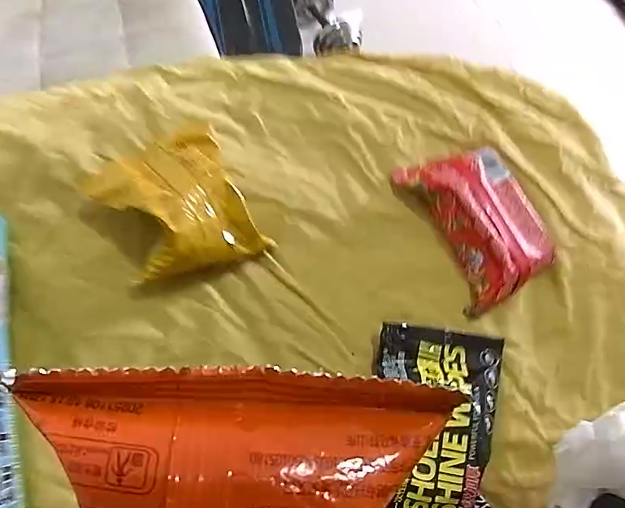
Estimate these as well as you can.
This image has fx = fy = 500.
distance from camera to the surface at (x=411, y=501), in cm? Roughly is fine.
25 centimeters.

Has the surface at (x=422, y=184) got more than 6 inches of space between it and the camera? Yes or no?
Yes.

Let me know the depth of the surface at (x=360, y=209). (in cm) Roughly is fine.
31 centimeters.

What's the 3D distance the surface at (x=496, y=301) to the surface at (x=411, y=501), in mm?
130 millimeters.

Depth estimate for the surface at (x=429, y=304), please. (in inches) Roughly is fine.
12 inches.

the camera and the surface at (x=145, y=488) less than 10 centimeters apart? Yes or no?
Yes.

